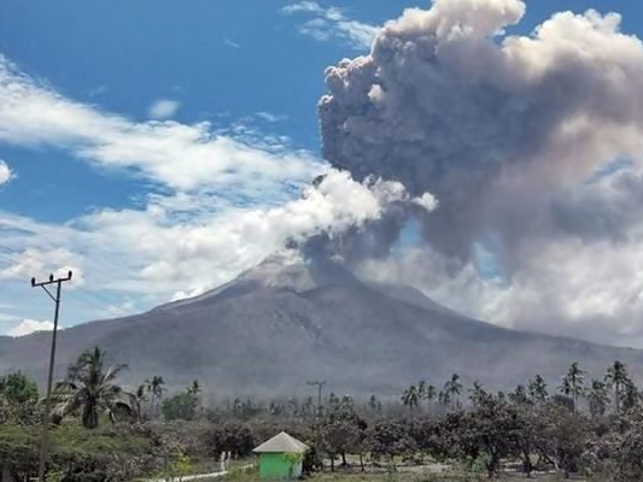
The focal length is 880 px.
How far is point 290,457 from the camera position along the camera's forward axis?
6098cm

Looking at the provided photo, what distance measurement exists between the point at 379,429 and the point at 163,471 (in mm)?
30954

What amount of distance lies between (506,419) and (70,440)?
30.4 m

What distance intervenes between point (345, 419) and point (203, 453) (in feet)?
43.5

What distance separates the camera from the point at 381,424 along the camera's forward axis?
252 feet

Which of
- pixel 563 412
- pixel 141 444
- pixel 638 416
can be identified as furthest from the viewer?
pixel 563 412

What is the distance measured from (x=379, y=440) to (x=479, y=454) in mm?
12916

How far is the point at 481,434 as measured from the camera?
2395 inches

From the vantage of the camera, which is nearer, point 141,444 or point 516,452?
point 141,444

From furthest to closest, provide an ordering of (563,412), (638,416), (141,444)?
(563,412) > (141,444) > (638,416)

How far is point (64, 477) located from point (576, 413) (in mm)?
40874

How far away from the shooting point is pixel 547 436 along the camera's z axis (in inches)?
2479

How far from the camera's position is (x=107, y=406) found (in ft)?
176

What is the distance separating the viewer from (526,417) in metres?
61.4

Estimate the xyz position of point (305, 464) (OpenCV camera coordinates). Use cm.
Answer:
(-116, 1651, 6524)

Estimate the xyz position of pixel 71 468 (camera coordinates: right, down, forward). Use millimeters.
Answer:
(-12131, 11047, 42799)

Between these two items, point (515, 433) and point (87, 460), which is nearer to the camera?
point (87, 460)

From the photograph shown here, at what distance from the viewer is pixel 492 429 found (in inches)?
2384

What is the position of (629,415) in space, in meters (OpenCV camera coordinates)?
(13.49, 7.64, 38.98)

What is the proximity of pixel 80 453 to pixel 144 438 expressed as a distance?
243 inches

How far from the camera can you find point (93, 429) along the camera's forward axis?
47298mm

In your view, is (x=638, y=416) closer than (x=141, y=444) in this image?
Yes

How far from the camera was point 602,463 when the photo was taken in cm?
4113
